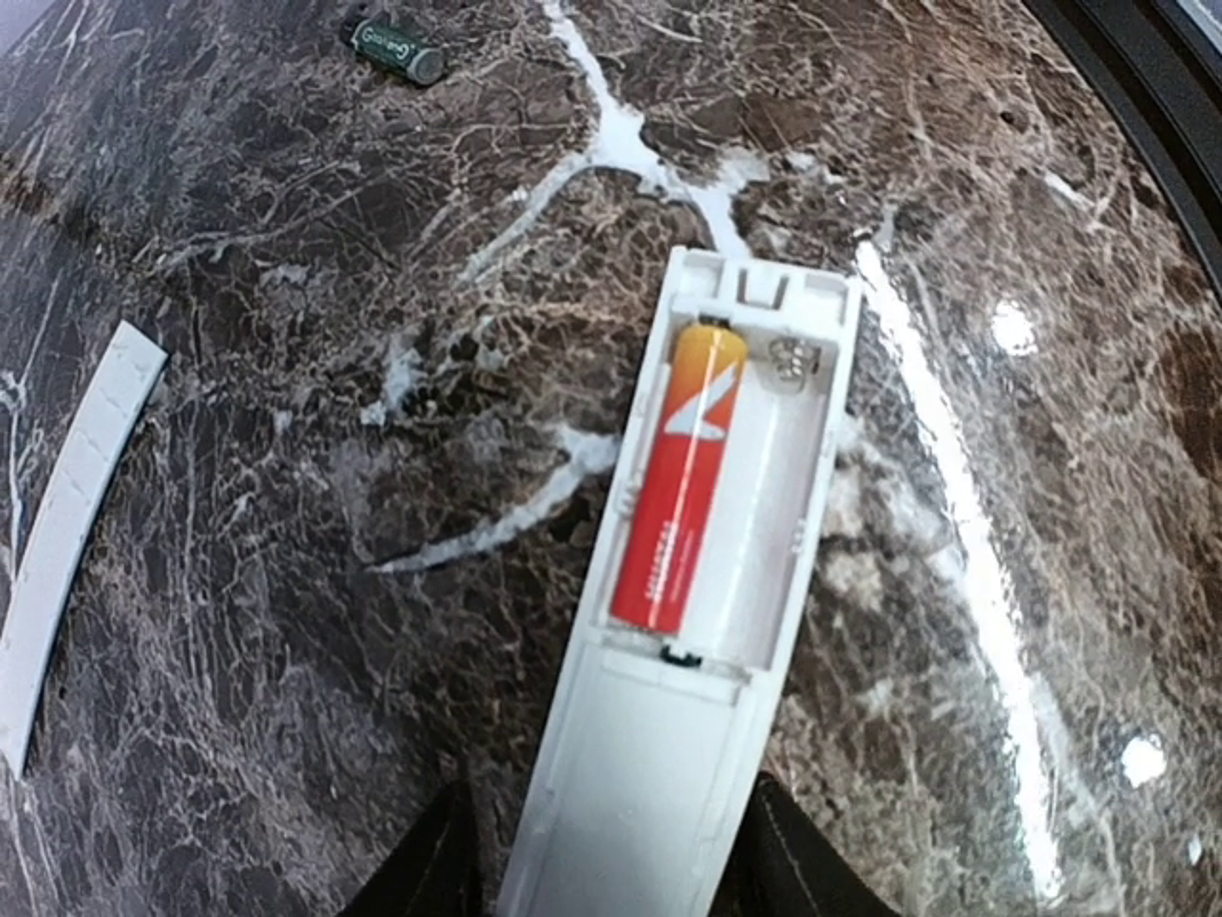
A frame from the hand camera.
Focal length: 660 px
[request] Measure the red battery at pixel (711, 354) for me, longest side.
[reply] about 0.04 m
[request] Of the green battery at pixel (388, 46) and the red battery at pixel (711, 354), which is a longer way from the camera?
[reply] the green battery
